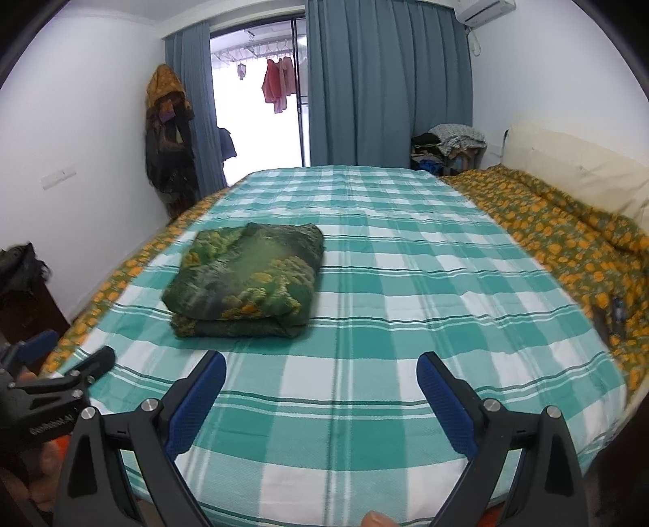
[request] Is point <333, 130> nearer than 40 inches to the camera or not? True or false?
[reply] false
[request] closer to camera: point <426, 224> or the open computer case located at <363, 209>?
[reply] I can't spot any open computer case.
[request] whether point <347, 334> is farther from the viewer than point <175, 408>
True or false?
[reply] true
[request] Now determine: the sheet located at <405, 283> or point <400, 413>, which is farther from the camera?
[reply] the sheet located at <405, 283>
